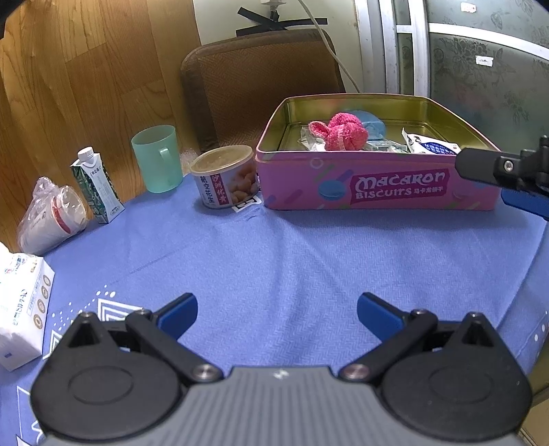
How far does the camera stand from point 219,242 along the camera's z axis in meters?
0.26

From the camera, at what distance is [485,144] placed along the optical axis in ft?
0.78

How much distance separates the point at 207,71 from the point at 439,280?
1.551 feet

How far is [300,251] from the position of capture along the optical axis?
22.3cm

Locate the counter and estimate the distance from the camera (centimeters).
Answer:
(275, 261), 22.1 centimeters

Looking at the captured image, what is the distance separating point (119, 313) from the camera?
0.20 m

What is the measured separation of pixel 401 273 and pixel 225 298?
14.6 centimetres

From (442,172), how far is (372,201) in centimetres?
8.2

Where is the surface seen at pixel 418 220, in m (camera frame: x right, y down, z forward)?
(0.141, -0.015, 0.235)

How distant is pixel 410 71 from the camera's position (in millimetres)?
467

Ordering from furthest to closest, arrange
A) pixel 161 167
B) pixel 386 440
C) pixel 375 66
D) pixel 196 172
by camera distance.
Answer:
1. pixel 375 66
2. pixel 161 167
3. pixel 196 172
4. pixel 386 440

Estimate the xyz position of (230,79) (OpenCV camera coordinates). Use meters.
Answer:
(-0.095, -0.290, 0.405)

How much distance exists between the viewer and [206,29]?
35.2 cm

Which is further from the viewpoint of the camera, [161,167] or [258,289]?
[161,167]

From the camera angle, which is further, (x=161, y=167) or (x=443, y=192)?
(x=161, y=167)

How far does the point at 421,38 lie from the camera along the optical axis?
353 millimetres

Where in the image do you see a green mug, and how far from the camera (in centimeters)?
[158, 158], 34.6 centimeters

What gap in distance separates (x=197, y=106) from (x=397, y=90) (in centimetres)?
49.0

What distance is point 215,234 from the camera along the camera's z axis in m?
0.27
